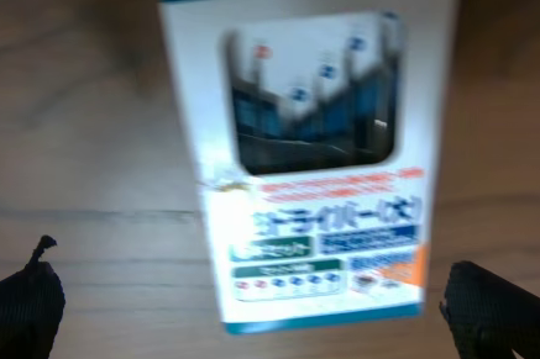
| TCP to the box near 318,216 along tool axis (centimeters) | 4 |
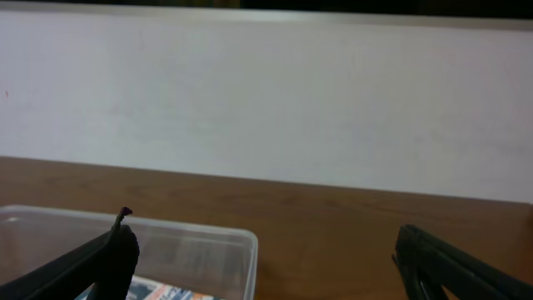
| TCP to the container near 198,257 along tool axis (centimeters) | 16 |
